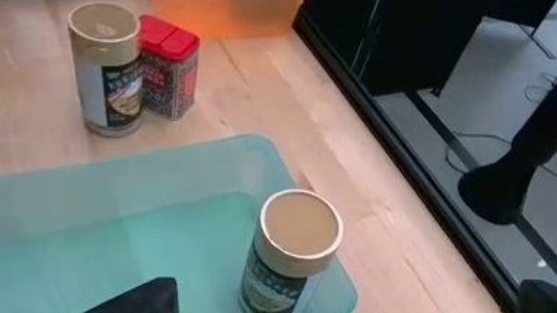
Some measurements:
From the tips of the fingers, how far forward along the approach axis is the tan round spice jar at x=298, y=229? Tell me briefly.

Around 19.8 centimetres forward.

how much to nudge the hand left or right for the tan round spice jar at x=298, y=229
Tell me briefly.

Close to 1.5 centimetres left.

How far the fingers are from the teal tray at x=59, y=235? Tell me briefly.

The gap is 35.4 centimetres.

